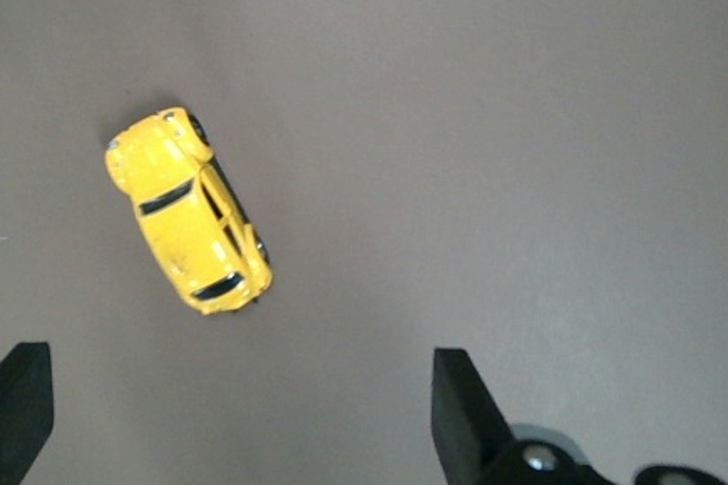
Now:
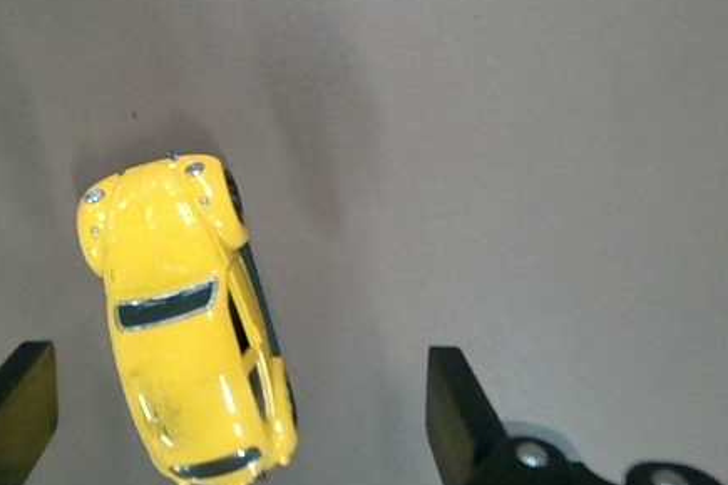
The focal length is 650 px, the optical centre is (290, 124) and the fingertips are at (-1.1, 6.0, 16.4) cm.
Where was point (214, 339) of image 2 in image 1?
[198, 212]
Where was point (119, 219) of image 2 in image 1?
[131, 156]
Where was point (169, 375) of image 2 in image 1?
[176, 236]
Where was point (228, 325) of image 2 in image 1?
[204, 202]
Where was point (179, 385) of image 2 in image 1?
[183, 241]
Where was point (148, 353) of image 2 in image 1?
[161, 226]
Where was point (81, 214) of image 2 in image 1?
[107, 158]
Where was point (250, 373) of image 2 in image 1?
[224, 229]
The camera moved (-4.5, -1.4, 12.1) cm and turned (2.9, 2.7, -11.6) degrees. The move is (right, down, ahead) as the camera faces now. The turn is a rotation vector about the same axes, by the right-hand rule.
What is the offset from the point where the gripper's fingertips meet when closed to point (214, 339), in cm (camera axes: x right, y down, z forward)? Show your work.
Same point in image 1: (198, 212)
Lens distortion: small
Corrected for the turn = (198, 212) rotated by (-2.9, -2.7, 11.6) degrees = (146, 223)
Disparity in y = 223 - 339 = -116 px
Pixels from centre = 223 - 124 = 99 px
Depth = (focal length · move down - pixels from centre · move ahead) / disparity = (650 · (-1.4) - 99 · 12.1) / (-116) = (-910 - 1197.9) / (-116) = -2107.9 / (-116) = 18.2 cm
Right of the camera = (x - centre x) · depth / focal length = (214 - 290) · 18.2 / 650 = -2.1 cm
Down from the camera = (y - centre y) · depth / focal length = (339 - 124) · 18.2 / 650 = 6.0 cm
Offset = (right, down, depth) - fingertips = (-2.1, 6.0, 18.2) - (-1.1, 6.0, 16.4) = (-1.0, 0.0, 1.8) cm
Between the fingers? no
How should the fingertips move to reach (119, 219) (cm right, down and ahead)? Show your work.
Same point in image 1: (131, 156)
Lens distortion: small
Corrected for the turn = (131, 156) rotated by (-2.9, -2.7, 11.6) degrees = (91, 153)
Disparity in y = 153 - 219 = -66 px
Pixels from centre = 153 - 124 = 29 px
Depth = (focal length · move down - pixels from centre · move ahead) / disparity = (650 · (-1.4) - 29 · 12.1) / (-66) = (-910 - 350.9) / (-66) = -1260.9 / (-66) = 19.1 cm
Right of the camera = (x - centre x) · depth / focal length = (119 - 290) · 19.1 / 650 = -5.0 cm
Down from the camera = (y - centre y) · depth / focal length = (219 - 124) · 19.1 / 650 = 2.8 cm
Offset = (right, down, depth) - fingertips = (-5.0, 2.8, 19.1) - (-1.1, 6.0, 16.4) = (-3.9, -3.2, 2.7) cm
Between the fingers? no
